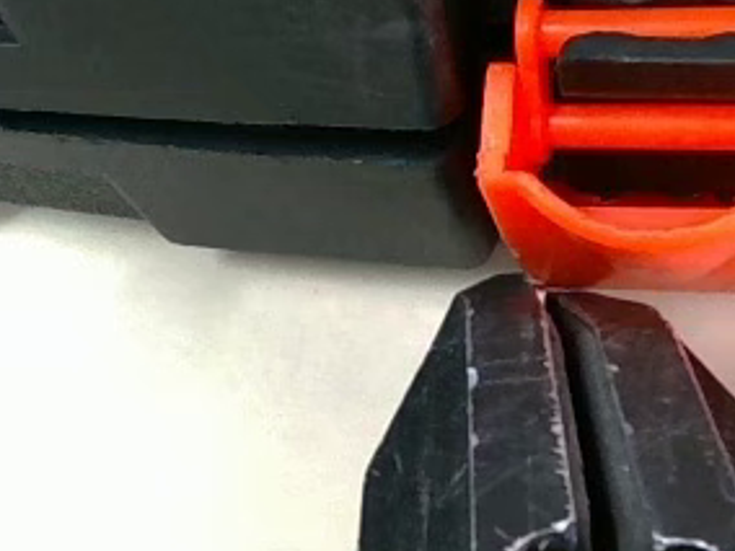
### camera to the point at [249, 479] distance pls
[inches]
around 4.4 in

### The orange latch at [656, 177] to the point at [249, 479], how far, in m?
around 0.057 m

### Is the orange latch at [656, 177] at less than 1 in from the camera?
no

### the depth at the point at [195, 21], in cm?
around 7.6 cm

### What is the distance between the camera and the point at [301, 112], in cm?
around 8.3 cm

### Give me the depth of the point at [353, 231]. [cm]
around 10.5 cm

